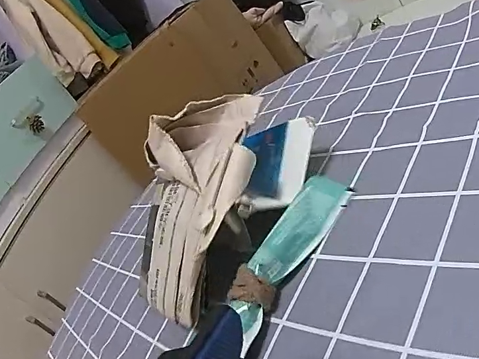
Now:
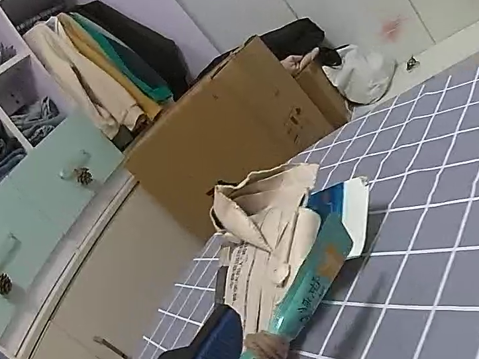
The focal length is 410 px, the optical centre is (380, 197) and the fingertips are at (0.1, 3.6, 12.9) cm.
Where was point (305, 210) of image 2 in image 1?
[241, 147]
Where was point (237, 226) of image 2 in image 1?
[169, 161]
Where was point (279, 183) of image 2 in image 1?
[220, 117]
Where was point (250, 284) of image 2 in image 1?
[177, 227]
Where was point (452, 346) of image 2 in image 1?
[388, 305]
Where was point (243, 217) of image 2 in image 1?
[176, 152]
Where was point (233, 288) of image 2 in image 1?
[161, 230]
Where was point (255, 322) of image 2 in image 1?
[177, 272]
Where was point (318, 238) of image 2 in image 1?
[252, 180]
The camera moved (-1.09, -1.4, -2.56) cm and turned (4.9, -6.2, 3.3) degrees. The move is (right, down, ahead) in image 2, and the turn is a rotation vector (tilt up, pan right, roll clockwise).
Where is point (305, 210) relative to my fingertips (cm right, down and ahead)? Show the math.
Match in image 1: (241, 147)
Lens distortion: too large to triangulate
Depth ≈ 24.8 cm
Right of the camera = (x - centre x) × depth / focal length = (305 - 380) × 24.8 / 410 = -4.5 cm
Down from the camera = (y - centre y) × depth / focal length = (210 - 197) × 24.8 / 410 = 0.8 cm
From the fingertips = (right, down, depth) - fingertips = (-4.5, 0.8, 24.8) - (0.1, 3.6, 12.9) = (-4.6, -2.8, 11.9) cm
Between the fingers? no
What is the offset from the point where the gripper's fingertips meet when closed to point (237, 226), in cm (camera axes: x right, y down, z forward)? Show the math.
Match in image 1: (169, 161)
Lens distortion: too large to triangulate
Depth ≈ 26.6 cm
Right of the camera ≈ -9.8 cm
Down from the camera ≈ 1.9 cm
From the fingertips = (right, down, depth) - fingertips = (-9.8, 1.9, 26.6) - (0.1, 3.6, 12.9) = (-9.9, -1.7, 13.7) cm
Between the fingers? no
